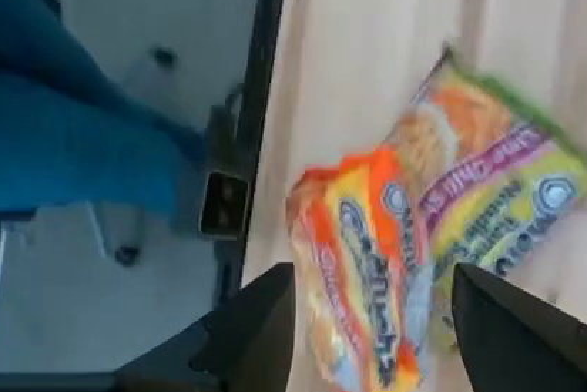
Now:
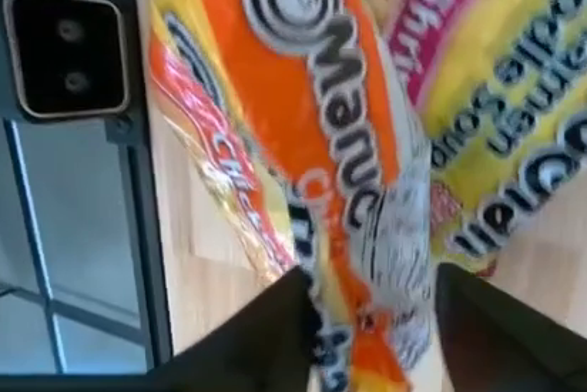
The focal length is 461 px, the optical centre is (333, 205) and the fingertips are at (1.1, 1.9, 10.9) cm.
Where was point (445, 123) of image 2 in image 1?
[439, 257]
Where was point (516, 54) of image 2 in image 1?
[471, 230]
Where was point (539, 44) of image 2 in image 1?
[481, 226]
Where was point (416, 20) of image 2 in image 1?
[426, 210]
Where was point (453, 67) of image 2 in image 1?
[444, 233]
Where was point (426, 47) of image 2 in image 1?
[431, 222]
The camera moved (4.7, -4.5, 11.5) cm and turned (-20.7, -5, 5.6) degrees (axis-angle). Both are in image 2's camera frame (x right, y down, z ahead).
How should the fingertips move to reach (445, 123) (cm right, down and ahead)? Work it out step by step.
Same point in image 1: (439, 257)
Lens distortion: small
Without the rotation = (439, 257) rotated by (20.7, 5, -5.6) degrees = (483, 74)
Parallax in y = 74 − 123 = -49 px
Pixels from centre = 74 − 205 = -131 px
Depth = (focal length × move down − pixels from centre × move ahead) ÷ parallax = (461 × (-4.5) − (-131) × 11.5) ÷ (-49) = (-2074.5 − (-1506.5)) ÷ (-49) = -568 ÷ (-49) = 11.6 cm
Right of the camera = (x − centre x) × depth ÷ focal length = (445 − 333) × 11.6 ÷ 461 = 2.8 cm
Down from the camera = (y − centre y) × depth ÷ focal length = (123 − 205) × 11.6 ÷ 461 = -2.1 cm
From the fingertips = (right, down, depth) − fingertips = (2.8, -2.1, 11.6) − (1.1, 1.9, 10.9) = (1.7, -4.0, 0.7) cm
Between the fingers? no
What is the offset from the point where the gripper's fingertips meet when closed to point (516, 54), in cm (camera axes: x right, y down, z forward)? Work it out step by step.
Same point in image 1: (471, 230)
Lens distortion: small, but the parallax is too slight for a reliable depth
Depth by eye ≈ 10.3 cm
Right of the camera = (x − centre x) × depth ÷ focal length = (516 − 333) × 10.3 ÷ 461 = 4.1 cm
Down from the camera = (y − centre y) × depth ÷ focal length = (54 − 205) × 10.3 ÷ 461 = -3.4 cm
From the fingertips = (right, down, depth) − fingertips = (4.1, -3.4, 10.3) − (1.1, 1.9, 10.9) = (3.0, -5.3, -0.6) cm
Between the fingers? no
